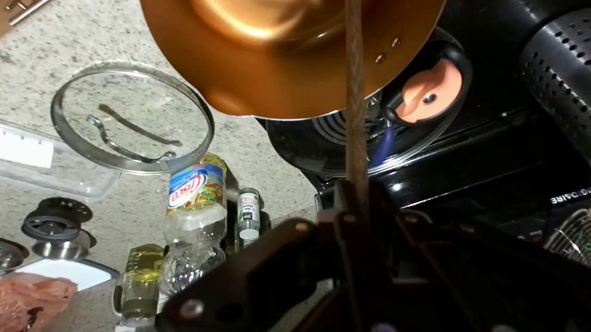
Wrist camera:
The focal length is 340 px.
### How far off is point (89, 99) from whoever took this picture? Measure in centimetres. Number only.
50.3

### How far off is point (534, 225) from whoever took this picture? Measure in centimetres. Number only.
49.0

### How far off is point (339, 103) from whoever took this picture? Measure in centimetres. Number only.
32.9

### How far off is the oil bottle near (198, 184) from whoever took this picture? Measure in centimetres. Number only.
58.0

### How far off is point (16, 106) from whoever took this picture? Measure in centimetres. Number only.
49.9

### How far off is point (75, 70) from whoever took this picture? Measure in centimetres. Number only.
46.4

